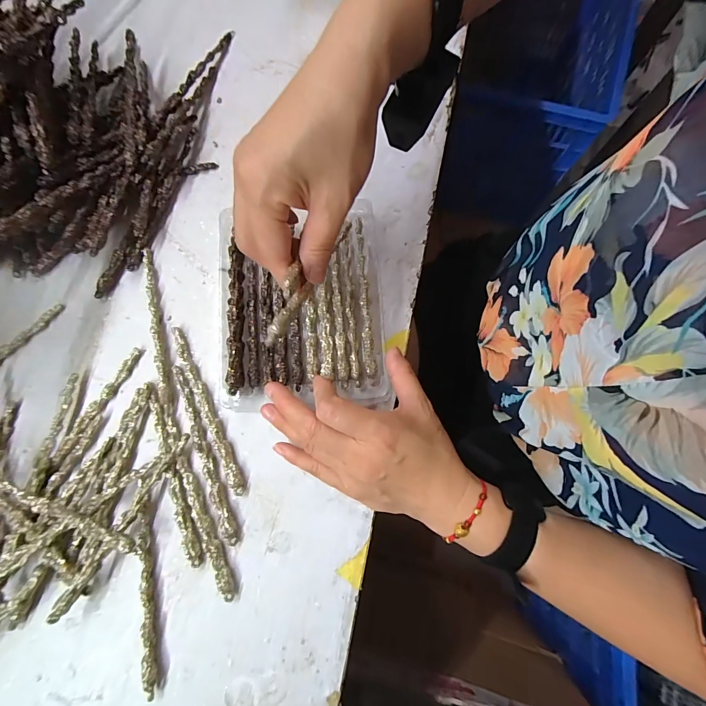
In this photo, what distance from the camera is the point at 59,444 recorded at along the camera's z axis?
30.3 cm

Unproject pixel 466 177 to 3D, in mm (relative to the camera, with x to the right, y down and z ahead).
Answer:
(328, -505, 1035)

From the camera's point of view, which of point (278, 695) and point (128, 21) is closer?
point (278, 695)

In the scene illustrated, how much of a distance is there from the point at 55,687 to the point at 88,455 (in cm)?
17.0

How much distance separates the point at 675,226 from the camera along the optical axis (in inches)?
6.49

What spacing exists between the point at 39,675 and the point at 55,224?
0.36m

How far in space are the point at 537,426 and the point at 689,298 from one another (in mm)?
137

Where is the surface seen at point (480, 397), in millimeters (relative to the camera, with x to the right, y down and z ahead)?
(167, 58, 472)

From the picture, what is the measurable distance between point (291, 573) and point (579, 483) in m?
0.24

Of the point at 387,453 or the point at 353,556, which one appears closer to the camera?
the point at 387,453

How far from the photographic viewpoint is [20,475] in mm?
304

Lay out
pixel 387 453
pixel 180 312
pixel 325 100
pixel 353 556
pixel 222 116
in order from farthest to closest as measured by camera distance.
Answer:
pixel 222 116 → pixel 180 312 → pixel 353 556 → pixel 387 453 → pixel 325 100

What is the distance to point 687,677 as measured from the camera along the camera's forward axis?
0.811 ft

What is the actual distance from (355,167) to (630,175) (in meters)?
0.14

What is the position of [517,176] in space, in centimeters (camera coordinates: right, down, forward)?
(45.7, -49.0, 100.0)

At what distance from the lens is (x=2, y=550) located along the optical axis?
28.3 cm

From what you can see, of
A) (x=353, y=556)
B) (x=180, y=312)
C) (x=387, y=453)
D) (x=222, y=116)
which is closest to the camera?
(x=387, y=453)

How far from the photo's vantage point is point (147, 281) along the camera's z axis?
0.34m

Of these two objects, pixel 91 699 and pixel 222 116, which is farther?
pixel 222 116

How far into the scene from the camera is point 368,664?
46.5 cm

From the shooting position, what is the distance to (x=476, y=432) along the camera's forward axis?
17.79 inches

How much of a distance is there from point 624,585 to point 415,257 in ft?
0.99

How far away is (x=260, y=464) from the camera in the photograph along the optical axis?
0.998ft
